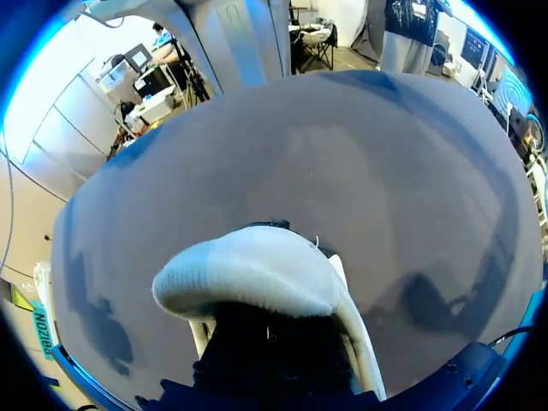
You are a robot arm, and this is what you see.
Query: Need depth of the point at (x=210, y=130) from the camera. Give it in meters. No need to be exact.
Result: roughly 0.22 m
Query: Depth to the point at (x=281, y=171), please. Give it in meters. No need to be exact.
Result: roughly 0.18 m
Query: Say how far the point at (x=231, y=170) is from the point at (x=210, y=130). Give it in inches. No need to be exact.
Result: roughly 3 in
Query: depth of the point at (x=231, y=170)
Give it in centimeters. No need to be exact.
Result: roughly 19 cm
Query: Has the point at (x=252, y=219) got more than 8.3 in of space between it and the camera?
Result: nope
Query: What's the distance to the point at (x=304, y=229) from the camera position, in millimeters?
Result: roughly 153 mm
